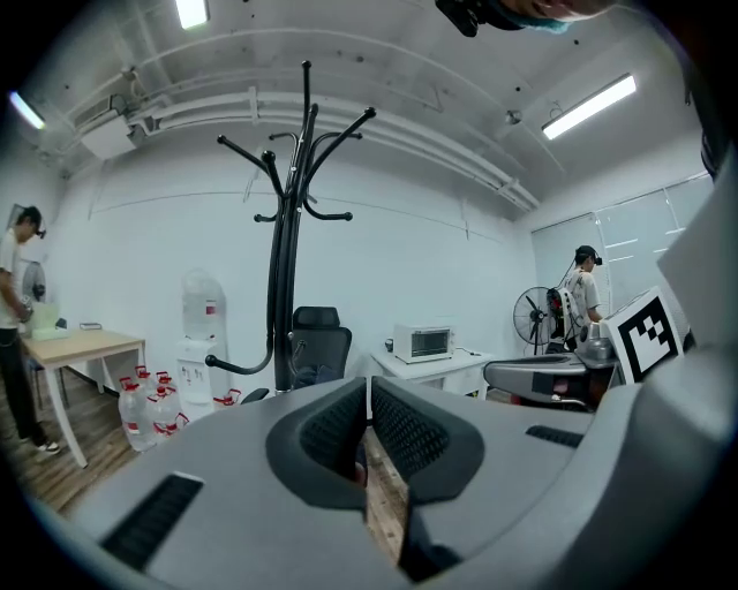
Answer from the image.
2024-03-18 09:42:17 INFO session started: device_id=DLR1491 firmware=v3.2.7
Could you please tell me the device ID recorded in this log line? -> DLR1491
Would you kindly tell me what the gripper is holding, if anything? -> The gripper doesn't appear to be holding anything.
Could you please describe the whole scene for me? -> This is a wide, fisheye view of a white-walled room with a black coat rack near the middle, a water dispenser, large water bottles with red handles, an office chair and a small oven on a white table. A person stands at a wooden table on the left, and another wearing a headset stands near a large fan on the right. Part of a gray gripper fills the foreground.
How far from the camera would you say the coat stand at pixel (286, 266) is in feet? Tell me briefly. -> The range from the camera to the coat stand at pixel (286, 266) is 1.0 feet.
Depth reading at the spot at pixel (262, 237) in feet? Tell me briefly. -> From the lens, the spot at pixel (262, 237) is about 4.4 feet away.
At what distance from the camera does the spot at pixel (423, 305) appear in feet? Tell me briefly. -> The spot at pixel (423, 305) lies at roughly 5.8 feet from the camera.
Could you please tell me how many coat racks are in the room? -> One coat rack
